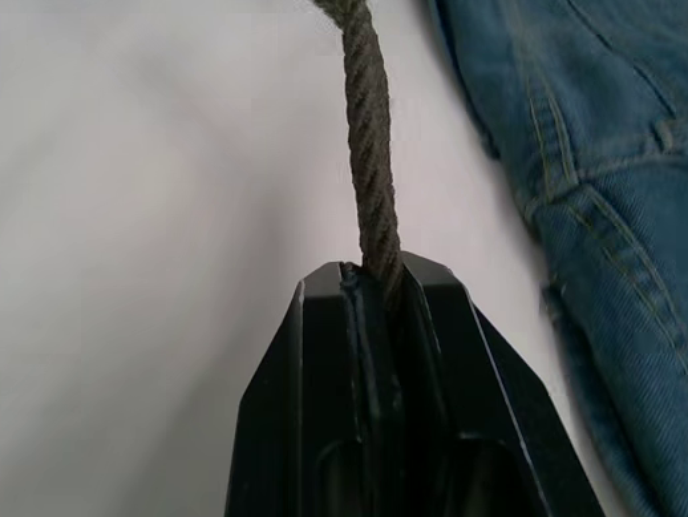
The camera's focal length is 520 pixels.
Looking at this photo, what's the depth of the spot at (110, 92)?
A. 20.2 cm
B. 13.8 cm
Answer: A.
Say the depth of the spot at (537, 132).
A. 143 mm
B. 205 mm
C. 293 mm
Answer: B.
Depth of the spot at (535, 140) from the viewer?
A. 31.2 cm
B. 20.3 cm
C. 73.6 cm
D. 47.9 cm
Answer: B.
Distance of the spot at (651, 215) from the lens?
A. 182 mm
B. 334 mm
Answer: A.
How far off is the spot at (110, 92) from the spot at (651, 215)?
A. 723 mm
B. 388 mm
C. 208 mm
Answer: C.
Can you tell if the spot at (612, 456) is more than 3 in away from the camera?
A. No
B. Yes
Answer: B.
